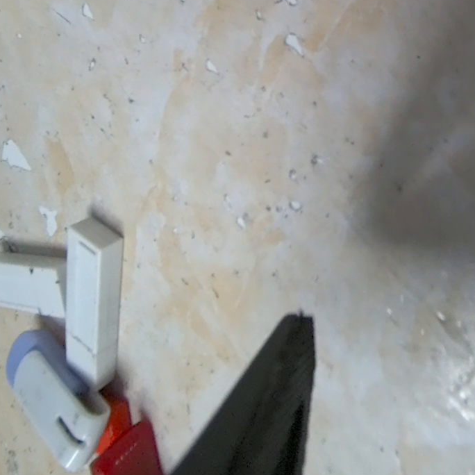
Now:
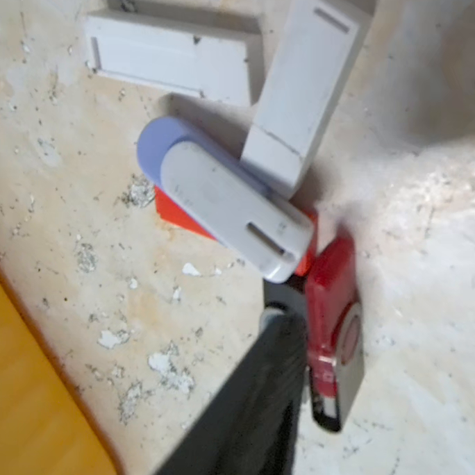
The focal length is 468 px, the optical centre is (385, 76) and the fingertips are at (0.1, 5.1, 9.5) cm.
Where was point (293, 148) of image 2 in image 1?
[88, 348]
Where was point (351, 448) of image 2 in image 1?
out of view
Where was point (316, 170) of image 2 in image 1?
[120, 363]
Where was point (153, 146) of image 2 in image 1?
[14, 358]
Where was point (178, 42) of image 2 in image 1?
[23, 274]
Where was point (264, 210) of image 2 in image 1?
[68, 404]
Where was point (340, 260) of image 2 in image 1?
[130, 443]
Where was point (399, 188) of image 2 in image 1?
[165, 372]
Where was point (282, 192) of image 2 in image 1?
[90, 386]
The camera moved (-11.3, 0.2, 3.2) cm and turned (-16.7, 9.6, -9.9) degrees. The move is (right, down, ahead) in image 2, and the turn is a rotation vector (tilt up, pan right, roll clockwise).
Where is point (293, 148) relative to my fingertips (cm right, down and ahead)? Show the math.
Match in image 1: (88, 348)
Lens distortion: small
Without the rotation = (88, 348) rotated by (16.7, -9.6, 9.9) degrees = (-28, 151)
Shift in x = -28 - 293 = -321 px
Pixels from centre = -28 - 385 = -413 px
Depth = (focal length · move right - pixels from centre · move ahead) / shift = (468 · (-11.3) - (-413) · 3.2) / (-321) = (-5288.4 - (-1321.6)) / (-321) = -3966.8 / (-321) = 12.4 cm
Right of the camera = (x - centre x) · depth / focal length = (293 - 385) · 12.4 / 468 = -2.4 cm
Down from the camera = (y - centre y) · depth / focal length = (148 - 76) · 12.4 / 468 = 1.9 cm
Offset = (right, down, depth) - fingertips = (-2.4, 1.9, 12.4) - (0.1, 5.1, 9.5) = (-2.5, -3.2, 2.9) cm
Between the fingers? no
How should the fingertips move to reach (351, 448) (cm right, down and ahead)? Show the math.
Match in image 1: out of view, so can't triangulate
Estimated depth ≈ 16.4 cm
Right of the camera ≈ -1.2 cm
Down from the camera ≈ 12.2 cm
Offset = (right, down, depth) - fingertips = (-1.2, 12.2, 16.4) - (0.1, 5.1, 9.5) = (-1.3, 7.1, 6.9) cm
Between the fingers? no
